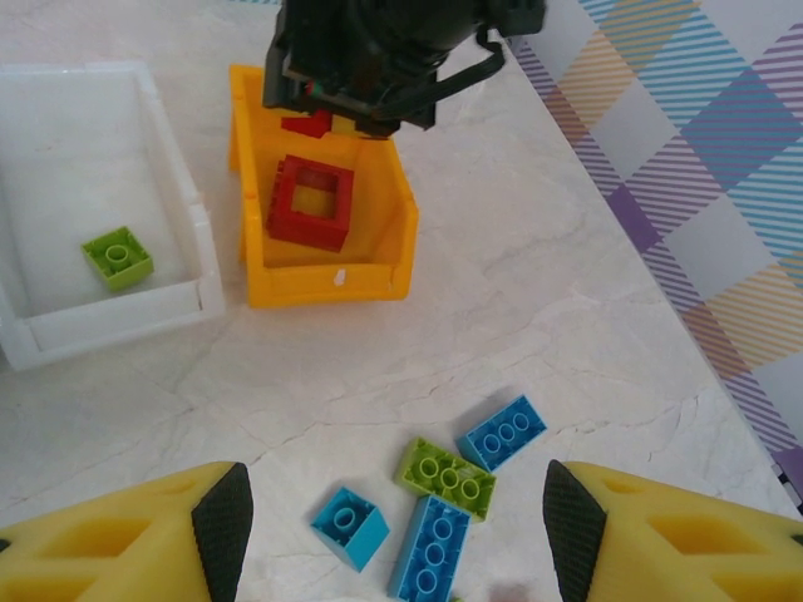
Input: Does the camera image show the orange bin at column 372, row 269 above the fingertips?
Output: Yes.
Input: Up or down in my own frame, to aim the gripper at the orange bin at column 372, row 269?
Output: Down.
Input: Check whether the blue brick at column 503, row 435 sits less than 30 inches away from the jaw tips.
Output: Yes.
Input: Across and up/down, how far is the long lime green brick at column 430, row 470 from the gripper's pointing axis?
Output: Right: 1.0 inches, down: 7.0 inches.
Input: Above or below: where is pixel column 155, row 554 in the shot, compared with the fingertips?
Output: Below.
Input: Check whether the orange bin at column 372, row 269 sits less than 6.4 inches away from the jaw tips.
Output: No.
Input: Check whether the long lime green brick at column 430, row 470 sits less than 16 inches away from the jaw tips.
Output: Yes.
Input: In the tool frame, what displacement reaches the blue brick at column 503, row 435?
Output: Right: 3.2 inches, down: 7.1 inches, forward: 8.7 inches.
